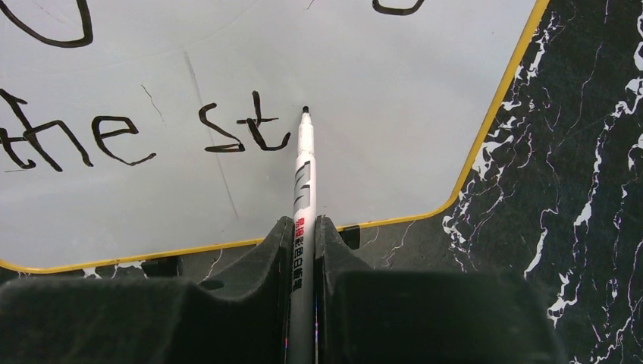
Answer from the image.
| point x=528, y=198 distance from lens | 0.33 metres |
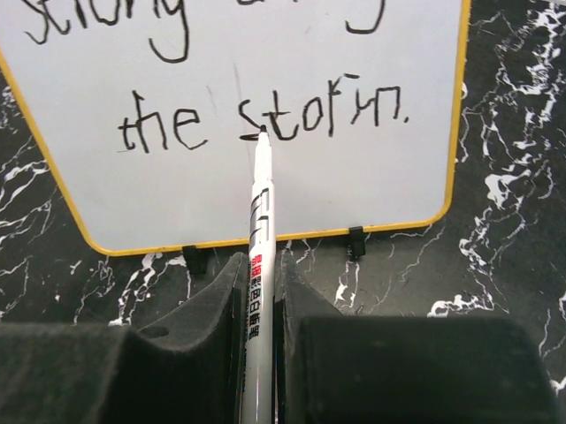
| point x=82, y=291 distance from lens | 0.39 metres |
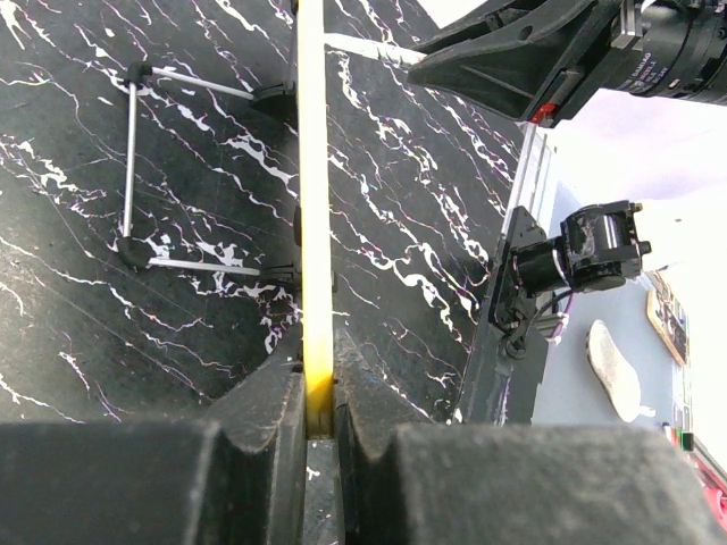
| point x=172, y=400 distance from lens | 0.31 metres |
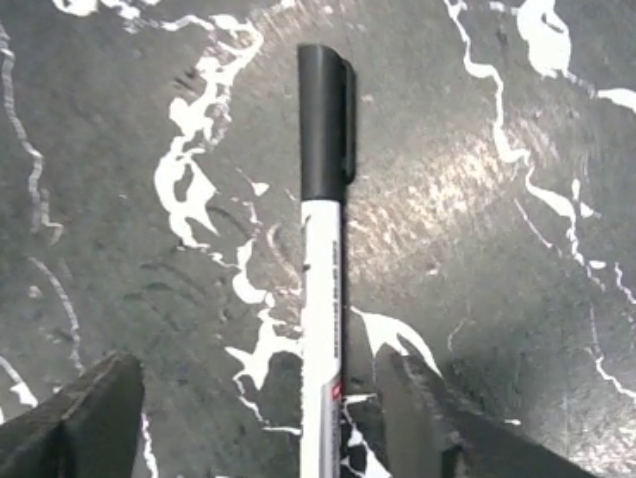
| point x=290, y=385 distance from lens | 0.20 metres |
